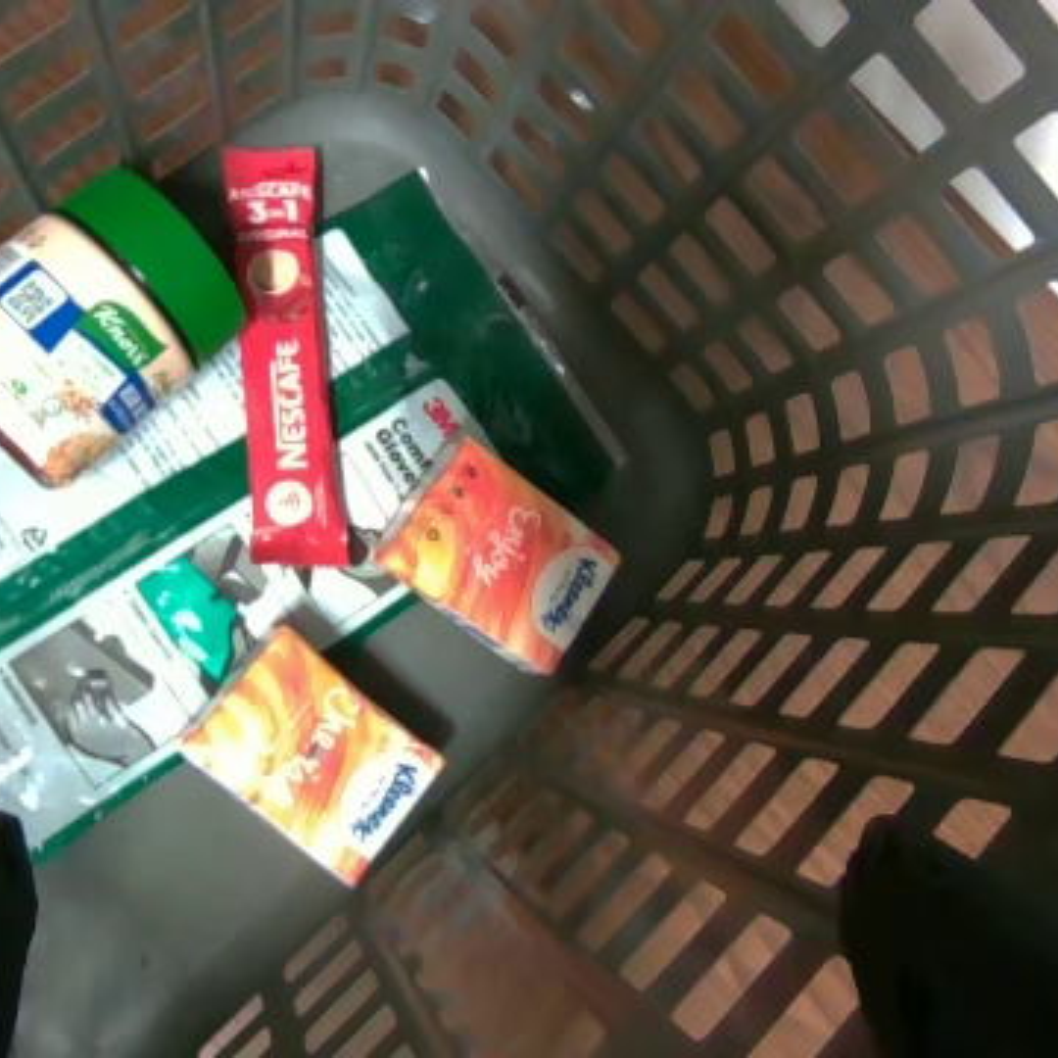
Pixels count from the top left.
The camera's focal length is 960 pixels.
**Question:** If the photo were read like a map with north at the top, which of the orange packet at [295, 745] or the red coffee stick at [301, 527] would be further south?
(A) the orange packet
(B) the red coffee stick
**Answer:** (A)

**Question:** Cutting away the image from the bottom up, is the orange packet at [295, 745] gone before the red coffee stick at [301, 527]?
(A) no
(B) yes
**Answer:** (B)

